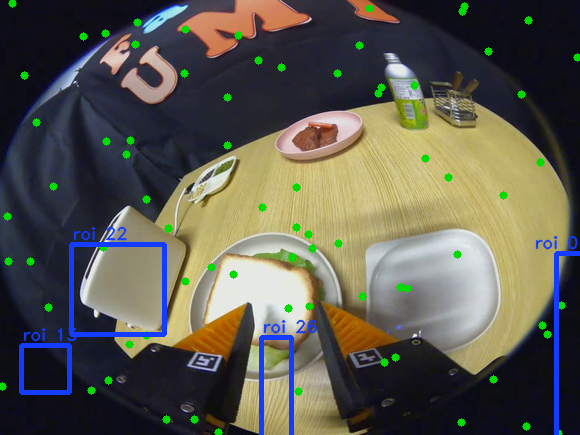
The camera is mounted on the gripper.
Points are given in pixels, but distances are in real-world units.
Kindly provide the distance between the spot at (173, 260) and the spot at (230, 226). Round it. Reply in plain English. Roughly 14 cm in a straight line.
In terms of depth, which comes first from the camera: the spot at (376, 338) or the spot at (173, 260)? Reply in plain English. The spot at (376, 338), it seems.
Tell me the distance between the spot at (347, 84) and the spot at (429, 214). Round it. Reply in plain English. Around 54 cm.
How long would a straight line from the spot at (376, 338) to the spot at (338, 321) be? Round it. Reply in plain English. Around 3 cm.
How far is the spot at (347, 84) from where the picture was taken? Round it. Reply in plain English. 46 cm, roughly.
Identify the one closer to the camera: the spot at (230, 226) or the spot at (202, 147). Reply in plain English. The nearer one is the spot at (230, 226).
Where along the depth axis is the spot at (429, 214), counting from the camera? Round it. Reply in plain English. It's roughly 20 cm from the lens.
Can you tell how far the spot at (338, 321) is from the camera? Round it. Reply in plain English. Its depth is about 11 cm.
